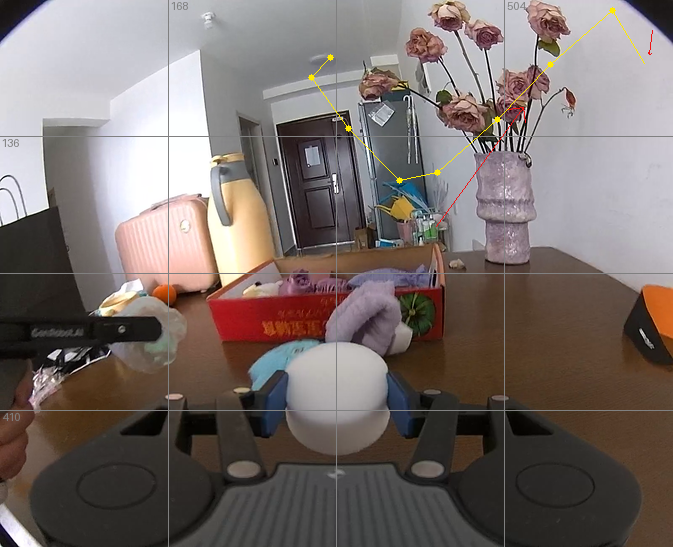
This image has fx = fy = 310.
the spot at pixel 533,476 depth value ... 48 mm
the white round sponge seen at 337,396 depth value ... 117 mm
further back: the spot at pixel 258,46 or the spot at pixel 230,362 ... the spot at pixel 258,46
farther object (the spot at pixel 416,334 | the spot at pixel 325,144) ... the spot at pixel 325,144
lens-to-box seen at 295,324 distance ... 396 mm
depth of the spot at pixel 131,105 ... 2343 mm
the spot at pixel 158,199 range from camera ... 2715 mm
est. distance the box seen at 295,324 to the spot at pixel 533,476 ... 361 mm
